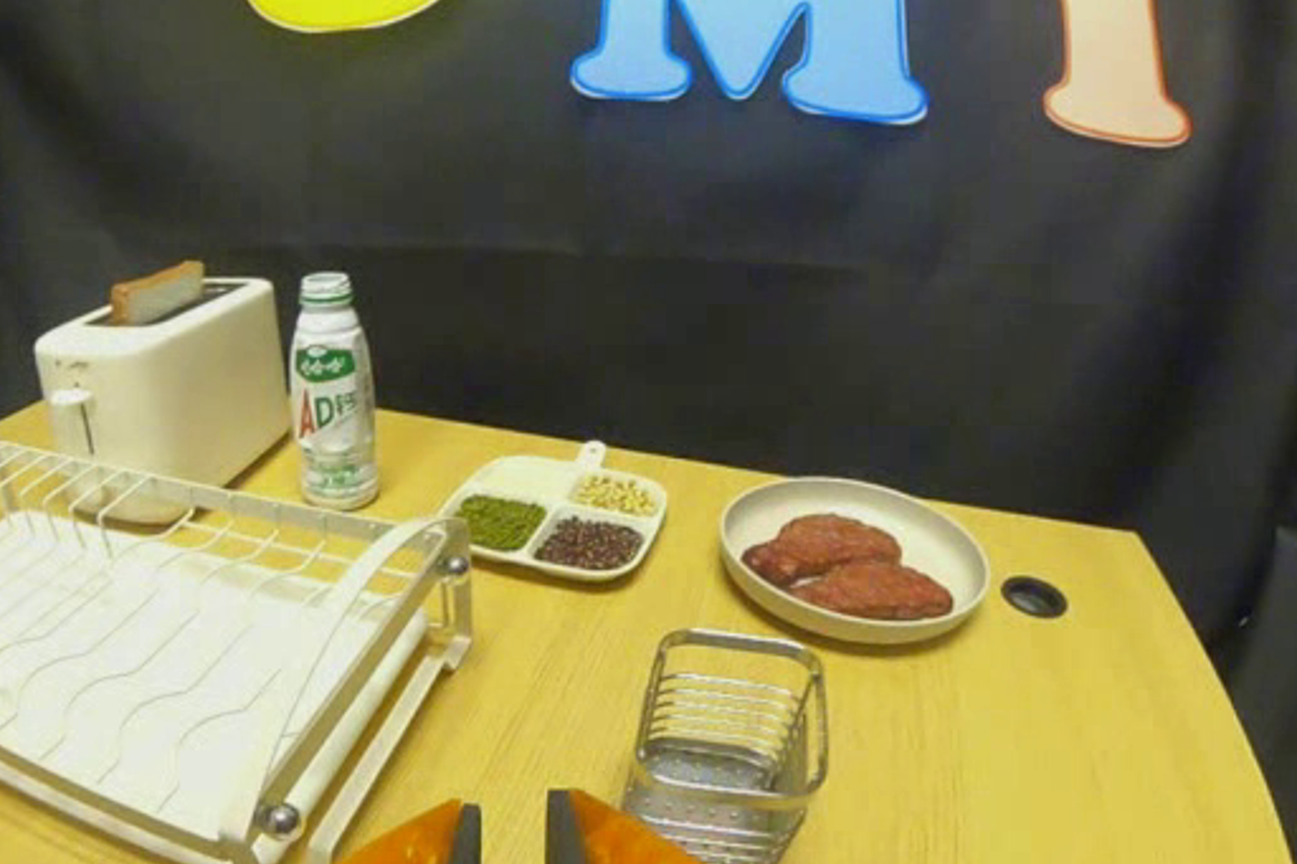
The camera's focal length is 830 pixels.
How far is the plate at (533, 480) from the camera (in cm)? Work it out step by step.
Real size ≈ 15.2 cm
Edges: (464, 483), (659, 528)
Apparent size = sqrt((659 - 464)^2 + (528 - 483)^2) = 200 px
Depth = focal length * real size / apparent size = 830 * 15.2 / 200 = 63.1 cm
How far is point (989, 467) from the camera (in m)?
0.737
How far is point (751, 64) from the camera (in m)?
0.643
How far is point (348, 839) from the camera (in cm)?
32.7
